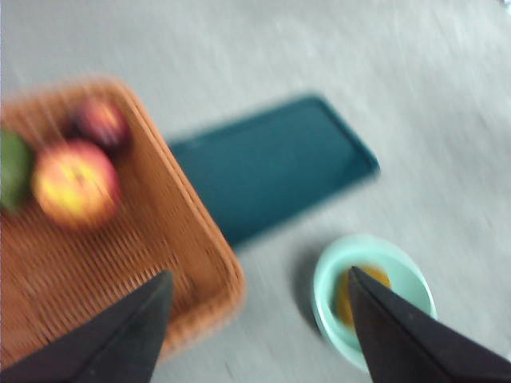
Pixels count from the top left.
**Question:** Are the gripper fingertips closer than 0.5m to the green fruit? Reply YES or NO.
**Answer:** YES

**Question:** what's the forward distance to the bowl @ 357,250 from the fingertips along the gripper's pointing direction
**Answer:** 0.235m

**Question:** How far should the hand move laterally to line up with the bowl @ 357,250?
**Answer:** right by 0.101m

